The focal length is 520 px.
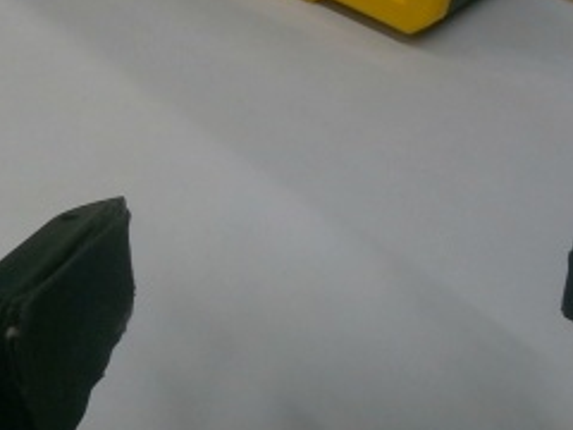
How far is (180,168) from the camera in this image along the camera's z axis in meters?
0.202

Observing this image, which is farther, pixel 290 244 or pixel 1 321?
pixel 290 244

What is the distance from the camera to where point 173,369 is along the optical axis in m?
0.148

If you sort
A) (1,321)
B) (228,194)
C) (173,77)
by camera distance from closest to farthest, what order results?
(1,321), (228,194), (173,77)

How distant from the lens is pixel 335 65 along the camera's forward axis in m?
0.261

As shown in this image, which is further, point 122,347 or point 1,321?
point 122,347

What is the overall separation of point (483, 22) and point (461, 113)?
0.100 metres

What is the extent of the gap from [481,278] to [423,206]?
0.035 meters

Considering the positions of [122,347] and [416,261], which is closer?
[122,347]

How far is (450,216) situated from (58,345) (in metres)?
0.157

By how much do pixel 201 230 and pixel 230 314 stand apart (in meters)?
0.035

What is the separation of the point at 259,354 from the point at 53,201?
0.094 metres

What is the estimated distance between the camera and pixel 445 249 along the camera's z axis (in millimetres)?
186

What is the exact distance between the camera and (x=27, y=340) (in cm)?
6.4

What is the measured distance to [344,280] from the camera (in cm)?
17.3

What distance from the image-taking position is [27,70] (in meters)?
0.238

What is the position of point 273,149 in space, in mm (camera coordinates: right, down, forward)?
(-5, -27, 215)

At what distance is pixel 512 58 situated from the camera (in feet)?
0.920

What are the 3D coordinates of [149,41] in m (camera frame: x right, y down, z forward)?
(-0.070, -0.088, 0.262)

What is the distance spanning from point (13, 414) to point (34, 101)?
18.9cm

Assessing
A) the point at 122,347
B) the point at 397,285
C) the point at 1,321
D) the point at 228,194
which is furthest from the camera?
the point at 228,194

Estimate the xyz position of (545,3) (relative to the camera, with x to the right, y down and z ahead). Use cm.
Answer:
(17.0, -13.9, 33.2)

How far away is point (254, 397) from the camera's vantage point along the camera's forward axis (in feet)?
0.474
